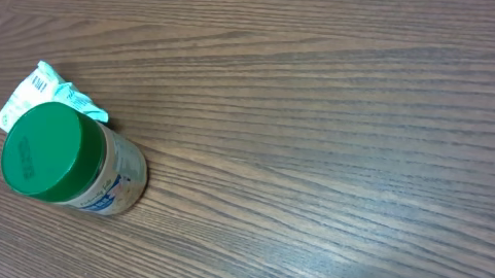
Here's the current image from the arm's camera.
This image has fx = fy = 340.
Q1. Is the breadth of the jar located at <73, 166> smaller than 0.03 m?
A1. Nope

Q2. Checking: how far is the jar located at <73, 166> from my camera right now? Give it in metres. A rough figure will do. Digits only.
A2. 0.21

